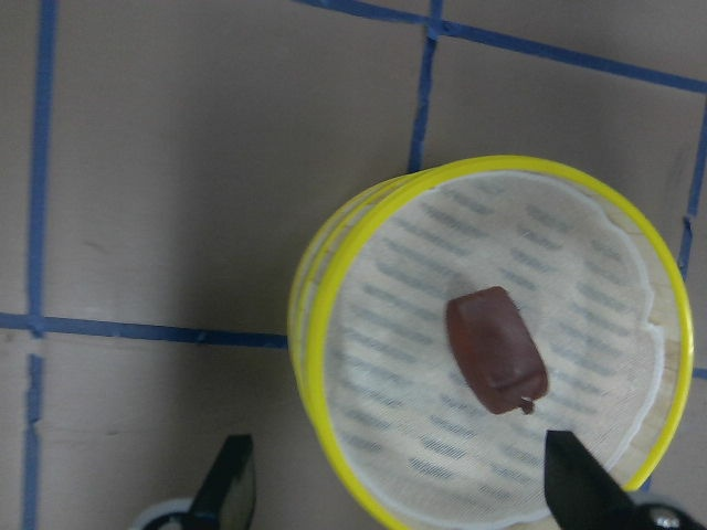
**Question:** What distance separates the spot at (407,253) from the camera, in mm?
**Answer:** 289mm

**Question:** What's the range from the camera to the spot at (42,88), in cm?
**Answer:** 32.3cm

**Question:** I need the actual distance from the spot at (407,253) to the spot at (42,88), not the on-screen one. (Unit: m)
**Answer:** 0.253m

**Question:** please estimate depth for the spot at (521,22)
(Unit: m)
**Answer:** 0.380m

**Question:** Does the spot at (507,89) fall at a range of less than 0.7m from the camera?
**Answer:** yes

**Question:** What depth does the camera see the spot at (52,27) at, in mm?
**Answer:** 320mm

